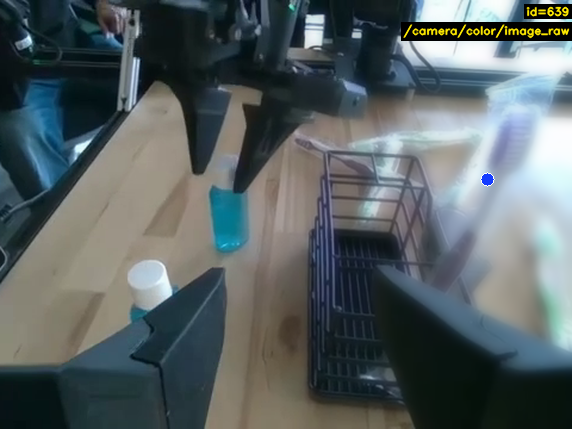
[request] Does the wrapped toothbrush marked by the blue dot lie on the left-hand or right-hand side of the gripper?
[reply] I'd say right.
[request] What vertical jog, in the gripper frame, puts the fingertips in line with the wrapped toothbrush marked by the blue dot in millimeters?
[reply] About 10 mm up.
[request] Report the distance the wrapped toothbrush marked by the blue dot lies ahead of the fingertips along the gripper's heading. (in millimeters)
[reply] Around 71 mm to go.
